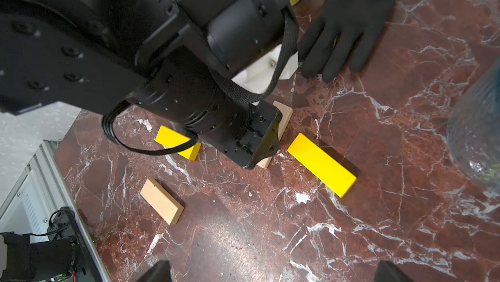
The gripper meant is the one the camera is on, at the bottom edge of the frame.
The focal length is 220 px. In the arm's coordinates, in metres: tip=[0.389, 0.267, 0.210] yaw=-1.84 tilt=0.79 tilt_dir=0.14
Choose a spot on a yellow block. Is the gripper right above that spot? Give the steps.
Yellow block: at (325, 168)
Where the gripper would land: (332, 226)
Error right in the image ≈ -0.003 m
Error up in the image ≈ 0.067 m
Image right, in the arm's axes = (cos(yaw), sin(yaw)) = (cos(-1.84), sin(-1.84)) = (-0.266, -0.964)
Image up, in the arm's axes = (-sin(yaw), cos(yaw)) = (0.964, -0.266)
Move = error right × image right + error up × image up = -0.003 × (-0.266, -0.964) + 0.067 × (0.964, -0.266) = (0.065, -0.015) m
New position = tip + move = (0.389, 0.267) + (0.065, -0.015) = (0.454, 0.252) m
Length of the move = √(0.065² + (-0.015)²) = 0.067 m
Lined up (within 0.02 m)? 0.067 ≥ 0.02, so no
